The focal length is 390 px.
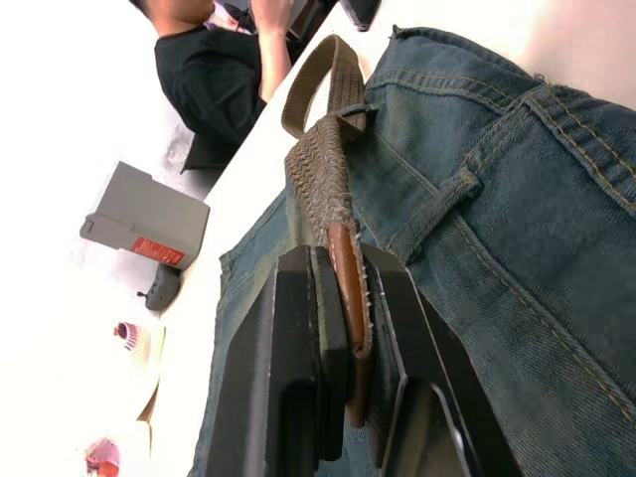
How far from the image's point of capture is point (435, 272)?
20.3 centimetres

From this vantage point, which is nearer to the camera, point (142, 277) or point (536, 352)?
point (536, 352)

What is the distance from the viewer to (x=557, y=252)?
0.16 m

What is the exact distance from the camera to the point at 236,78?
0.92 metres

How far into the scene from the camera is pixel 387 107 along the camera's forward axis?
0.991 ft

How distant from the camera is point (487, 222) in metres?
0.19

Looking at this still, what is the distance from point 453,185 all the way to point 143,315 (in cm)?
62.0

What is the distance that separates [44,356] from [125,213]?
23.3 cm

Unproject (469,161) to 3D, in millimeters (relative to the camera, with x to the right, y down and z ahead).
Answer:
(80, -40, 207)

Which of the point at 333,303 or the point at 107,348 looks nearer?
the point at 333,303

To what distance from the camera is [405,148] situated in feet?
0.87

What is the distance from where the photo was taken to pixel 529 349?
15.0cm

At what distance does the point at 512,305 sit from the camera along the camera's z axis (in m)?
0.16

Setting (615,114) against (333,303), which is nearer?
(333,303)

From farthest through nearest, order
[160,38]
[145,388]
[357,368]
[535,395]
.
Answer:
[160,38] → [145,388] → [535,395] → [357,368]

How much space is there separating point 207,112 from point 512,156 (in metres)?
0.86

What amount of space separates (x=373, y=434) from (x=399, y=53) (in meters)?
0.32

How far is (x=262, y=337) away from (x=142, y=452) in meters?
0.55

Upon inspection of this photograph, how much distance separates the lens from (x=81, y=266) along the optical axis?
673mm

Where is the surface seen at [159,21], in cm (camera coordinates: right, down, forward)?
(-37.0, -50.5, 90.9)

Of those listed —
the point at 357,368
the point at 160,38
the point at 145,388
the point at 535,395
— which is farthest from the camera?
the point at 160,38

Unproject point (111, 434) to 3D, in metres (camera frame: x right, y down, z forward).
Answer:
(-0.283, 0.272, 0.533)

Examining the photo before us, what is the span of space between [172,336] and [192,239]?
0.16m
